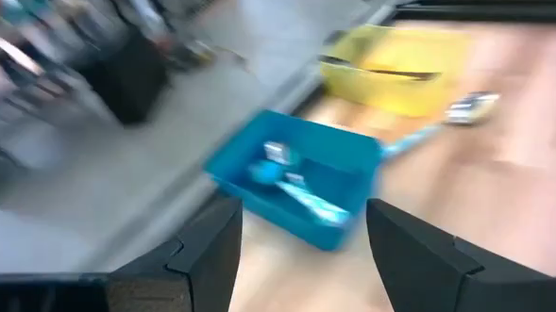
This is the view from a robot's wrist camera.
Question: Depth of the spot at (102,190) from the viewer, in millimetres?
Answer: 1888 mm

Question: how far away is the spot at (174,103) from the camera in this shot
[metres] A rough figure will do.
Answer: 2.44 m

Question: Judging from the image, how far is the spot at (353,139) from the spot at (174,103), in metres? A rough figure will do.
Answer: 2.31 m

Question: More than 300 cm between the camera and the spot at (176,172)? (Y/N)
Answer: N

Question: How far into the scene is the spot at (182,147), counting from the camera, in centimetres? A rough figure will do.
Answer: 199 cm

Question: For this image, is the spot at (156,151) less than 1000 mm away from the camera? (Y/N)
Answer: N

